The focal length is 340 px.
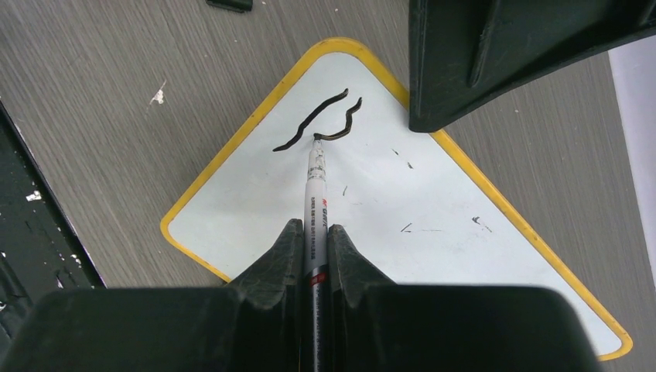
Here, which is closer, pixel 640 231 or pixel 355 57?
pixel 355 57

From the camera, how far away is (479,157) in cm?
41.1

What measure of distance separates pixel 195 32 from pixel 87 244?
195 mm

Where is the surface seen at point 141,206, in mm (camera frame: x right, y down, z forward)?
(-151, 13, 276)

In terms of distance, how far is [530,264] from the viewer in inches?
7.86

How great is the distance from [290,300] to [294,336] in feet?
0.048

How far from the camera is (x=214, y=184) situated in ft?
0.701

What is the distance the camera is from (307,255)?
0.407 ft

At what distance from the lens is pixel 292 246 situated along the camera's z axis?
0.112 meters

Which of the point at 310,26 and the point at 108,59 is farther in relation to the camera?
the point at 310,26

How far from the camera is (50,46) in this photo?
248mm

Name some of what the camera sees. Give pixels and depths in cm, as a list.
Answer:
- white marker (315, 194): 14.7 cm
- board (402, 201): 19.0 cm

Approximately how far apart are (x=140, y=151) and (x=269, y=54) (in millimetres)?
142

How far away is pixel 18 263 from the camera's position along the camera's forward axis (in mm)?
246

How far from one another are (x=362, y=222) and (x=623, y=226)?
1.821ft

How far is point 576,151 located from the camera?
47.6cm

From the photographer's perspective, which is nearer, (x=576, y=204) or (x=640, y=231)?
(x=576, y=204)

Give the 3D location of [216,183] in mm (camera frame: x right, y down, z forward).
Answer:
(-68, -4, 213)
